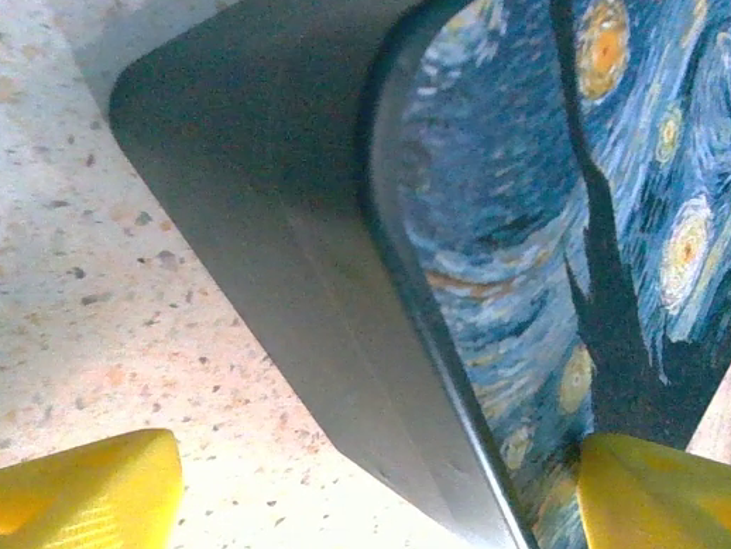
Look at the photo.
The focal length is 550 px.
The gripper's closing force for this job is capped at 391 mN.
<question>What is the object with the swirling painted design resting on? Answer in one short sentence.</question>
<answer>It is resting on a pale speckled surface.</answer>
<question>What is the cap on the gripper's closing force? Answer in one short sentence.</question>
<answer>The closing force is capped at 391 mN.</answer>
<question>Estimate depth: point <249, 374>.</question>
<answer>Estimated at 13.5 cm.</answer>
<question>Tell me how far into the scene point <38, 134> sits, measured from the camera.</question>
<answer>The depth is 9.4 cm.</answer>
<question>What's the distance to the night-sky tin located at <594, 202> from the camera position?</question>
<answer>That's 7.1 cm.</answer>
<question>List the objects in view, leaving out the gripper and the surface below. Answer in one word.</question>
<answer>Case</answer>
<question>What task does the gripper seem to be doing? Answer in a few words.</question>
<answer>Picking up a decorated case</answer>
